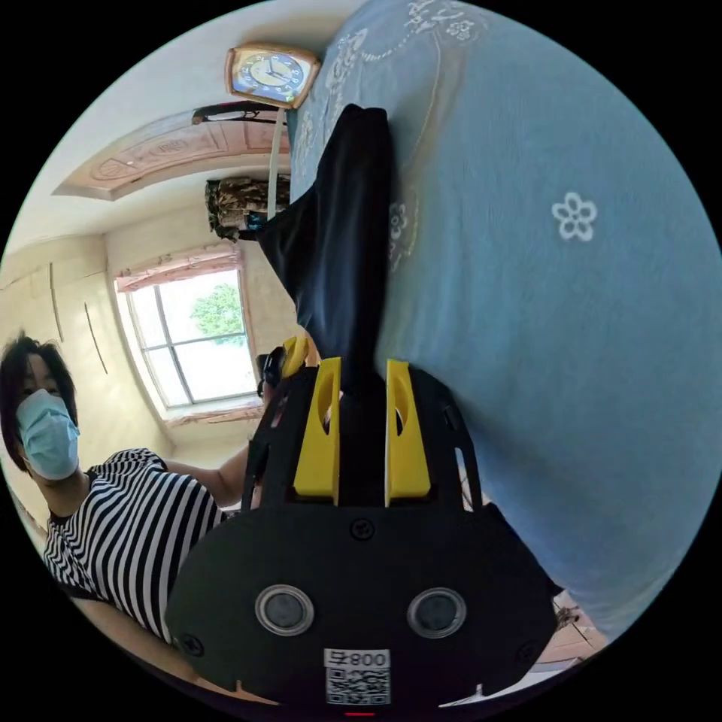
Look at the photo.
1. farther from camera: point (343,536) or point (423,474)? Format: JSON
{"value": "point (423,474)"}
2. farther from camera: point (192,241) or point (430,550)? Format: JSON
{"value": "point (192,241)"}
3. Checking: how far is point (375,548) from my camera right now? (in millimetres) Format: JSON
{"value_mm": 40}
